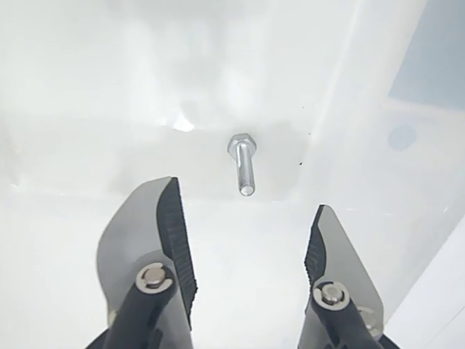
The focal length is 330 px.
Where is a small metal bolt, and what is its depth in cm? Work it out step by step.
Position in the image: (242, 148)
Edge pixels: (242, 133), (242, 194)
Size in pixels = 194 - 133 = 61 px
True size ~ 3.3 cm
Depth = focal length * true size / size in pixels = 330 * 3.3 / 61 = 17.9 cm
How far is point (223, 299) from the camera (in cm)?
27.1
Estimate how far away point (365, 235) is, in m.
0.24
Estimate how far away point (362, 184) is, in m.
0.21
